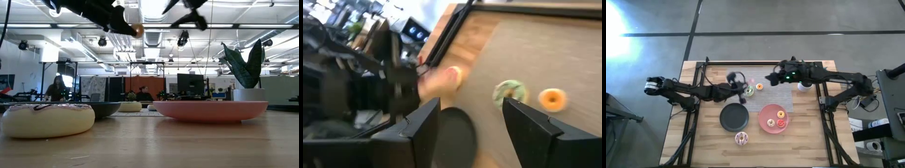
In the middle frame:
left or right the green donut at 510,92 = right
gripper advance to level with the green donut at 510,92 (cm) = 25.0
